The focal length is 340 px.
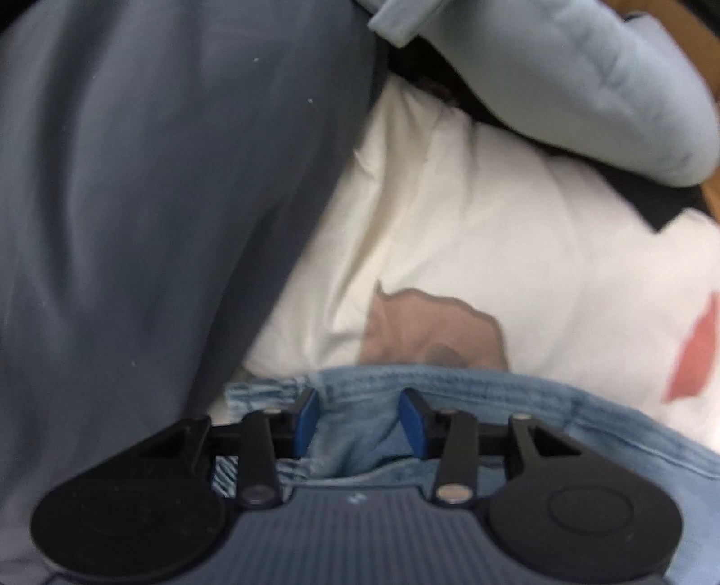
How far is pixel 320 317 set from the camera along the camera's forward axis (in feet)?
0.481

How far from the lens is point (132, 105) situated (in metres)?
0.065

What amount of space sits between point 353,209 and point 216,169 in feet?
0.203

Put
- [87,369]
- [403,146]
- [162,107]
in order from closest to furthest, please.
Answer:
[162,107]
[87,369]
[403,146]

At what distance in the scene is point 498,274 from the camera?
132 mm

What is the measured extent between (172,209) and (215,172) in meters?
0.018

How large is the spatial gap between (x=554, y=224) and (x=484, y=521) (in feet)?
0.428

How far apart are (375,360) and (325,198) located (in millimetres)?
72

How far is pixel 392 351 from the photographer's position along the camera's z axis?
5.62 inches

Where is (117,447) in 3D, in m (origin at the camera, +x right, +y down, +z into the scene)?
(-0.112, 0.062, 0.118)

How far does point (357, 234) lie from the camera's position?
0.138m

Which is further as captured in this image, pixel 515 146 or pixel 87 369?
pixel 515 146

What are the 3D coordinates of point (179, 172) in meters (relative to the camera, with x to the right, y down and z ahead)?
(-0.054, -0.044, 0.085)

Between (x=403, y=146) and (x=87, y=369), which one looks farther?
(x=403, y=146)

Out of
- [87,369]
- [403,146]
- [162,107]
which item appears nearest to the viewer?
[162,107]

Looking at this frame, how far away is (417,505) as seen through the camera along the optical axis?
56 mm

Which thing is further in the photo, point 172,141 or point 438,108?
point 438,108

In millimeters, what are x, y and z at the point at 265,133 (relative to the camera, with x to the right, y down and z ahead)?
(-29, -60, 95)

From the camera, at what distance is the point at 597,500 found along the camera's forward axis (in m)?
0.047

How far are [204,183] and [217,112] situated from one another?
2.3 cm

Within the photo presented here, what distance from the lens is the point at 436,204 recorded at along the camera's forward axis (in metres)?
0.139

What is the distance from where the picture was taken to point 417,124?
135 mm

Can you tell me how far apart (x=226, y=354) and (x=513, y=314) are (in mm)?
125
